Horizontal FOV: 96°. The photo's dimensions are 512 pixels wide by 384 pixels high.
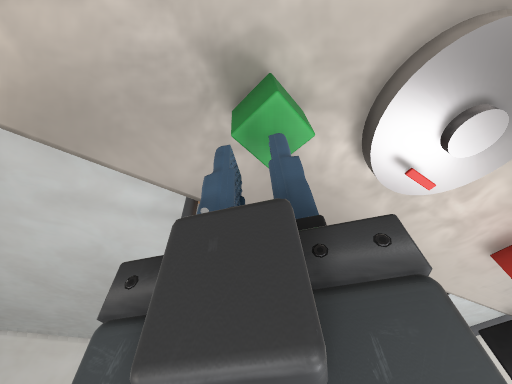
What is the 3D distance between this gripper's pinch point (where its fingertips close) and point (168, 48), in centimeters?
10.1

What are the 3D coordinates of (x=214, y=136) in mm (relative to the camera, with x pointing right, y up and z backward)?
(-38, 51, -212)

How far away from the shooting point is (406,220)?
313mm

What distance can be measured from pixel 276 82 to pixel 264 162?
5.8cm

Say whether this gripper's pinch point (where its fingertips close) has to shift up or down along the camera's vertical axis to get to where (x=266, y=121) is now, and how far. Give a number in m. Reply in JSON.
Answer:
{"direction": "up", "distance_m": 0.025}

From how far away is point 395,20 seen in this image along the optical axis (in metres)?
0.162

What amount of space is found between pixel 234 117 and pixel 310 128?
5.9 cm

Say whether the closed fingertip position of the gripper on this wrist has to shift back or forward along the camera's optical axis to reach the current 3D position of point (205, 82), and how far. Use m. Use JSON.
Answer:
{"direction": "forward", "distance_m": 0.025}

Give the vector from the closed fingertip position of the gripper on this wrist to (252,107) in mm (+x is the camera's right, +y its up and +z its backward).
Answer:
(-1, 36, -5)

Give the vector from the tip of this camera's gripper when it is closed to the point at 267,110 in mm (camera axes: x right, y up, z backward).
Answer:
(9, 31, 3)

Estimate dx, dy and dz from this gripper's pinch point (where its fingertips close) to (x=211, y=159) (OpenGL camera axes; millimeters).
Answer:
(-43, 9, -72)

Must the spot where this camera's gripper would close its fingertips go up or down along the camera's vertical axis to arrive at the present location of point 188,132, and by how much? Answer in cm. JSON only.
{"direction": "up", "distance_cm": 3.0}

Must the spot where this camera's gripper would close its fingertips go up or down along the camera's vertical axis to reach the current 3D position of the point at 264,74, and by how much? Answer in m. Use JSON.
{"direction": "up", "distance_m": 0.068}

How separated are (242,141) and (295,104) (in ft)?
0.175

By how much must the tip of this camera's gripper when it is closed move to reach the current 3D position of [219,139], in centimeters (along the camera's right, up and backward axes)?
(-3.3, 2.5, -5.8)

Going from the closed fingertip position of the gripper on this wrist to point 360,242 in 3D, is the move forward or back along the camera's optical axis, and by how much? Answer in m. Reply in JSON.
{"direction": "back", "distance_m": 0.090}

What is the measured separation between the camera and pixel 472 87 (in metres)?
0.174

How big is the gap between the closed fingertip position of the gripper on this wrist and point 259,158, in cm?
2.2

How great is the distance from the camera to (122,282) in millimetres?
75

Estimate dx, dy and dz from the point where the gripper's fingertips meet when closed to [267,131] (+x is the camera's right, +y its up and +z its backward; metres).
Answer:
(0.010, 0.019, -0.007)
